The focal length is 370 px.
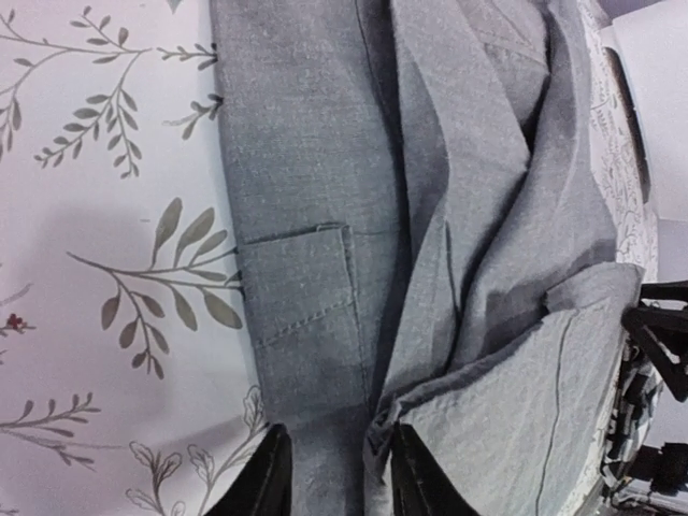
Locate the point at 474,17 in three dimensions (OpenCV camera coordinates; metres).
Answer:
(0.058, -0.102, 0.129)

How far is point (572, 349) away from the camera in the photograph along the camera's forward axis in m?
0.16

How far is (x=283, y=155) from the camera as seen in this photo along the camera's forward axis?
0.10 meters

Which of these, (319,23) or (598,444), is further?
(598,444)

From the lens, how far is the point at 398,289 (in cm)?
11.6

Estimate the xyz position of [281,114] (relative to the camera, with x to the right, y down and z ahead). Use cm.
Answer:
(-1.7, -4.1, 10.1)

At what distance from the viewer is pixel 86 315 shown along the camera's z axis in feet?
0.25

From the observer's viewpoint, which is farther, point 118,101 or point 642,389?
point 642,389

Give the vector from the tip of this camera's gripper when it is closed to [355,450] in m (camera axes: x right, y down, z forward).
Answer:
(0.005, 0.014, 0.017)

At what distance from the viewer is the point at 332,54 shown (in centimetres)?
10.7

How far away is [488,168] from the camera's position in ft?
0.42

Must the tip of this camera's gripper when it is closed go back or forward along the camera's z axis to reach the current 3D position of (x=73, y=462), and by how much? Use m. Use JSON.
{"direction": "back", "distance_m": 0.024}

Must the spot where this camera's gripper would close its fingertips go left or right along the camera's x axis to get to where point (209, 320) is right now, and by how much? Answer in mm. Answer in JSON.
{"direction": "left", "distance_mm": 36}

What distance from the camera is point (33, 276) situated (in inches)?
2.68

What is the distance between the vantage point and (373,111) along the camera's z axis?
0.11 metres

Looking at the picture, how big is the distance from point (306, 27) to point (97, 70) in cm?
6.6

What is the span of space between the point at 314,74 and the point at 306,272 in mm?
61

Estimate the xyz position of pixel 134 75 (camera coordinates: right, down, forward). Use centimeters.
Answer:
(-5.6, -4.8, 8.1)

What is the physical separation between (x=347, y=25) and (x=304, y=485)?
15.4cm

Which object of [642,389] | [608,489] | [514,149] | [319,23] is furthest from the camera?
[608,489]

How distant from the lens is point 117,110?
7.9cm

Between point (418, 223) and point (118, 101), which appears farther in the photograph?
point (418, 223)

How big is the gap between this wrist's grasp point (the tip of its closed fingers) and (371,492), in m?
0.04

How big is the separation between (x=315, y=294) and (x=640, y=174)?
553mm

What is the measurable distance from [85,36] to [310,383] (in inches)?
4.76

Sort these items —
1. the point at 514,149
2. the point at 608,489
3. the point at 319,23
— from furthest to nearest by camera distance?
the point at 608,489 → the point at 514,149 → the point at 319,23

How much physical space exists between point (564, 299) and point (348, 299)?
12.3 cm
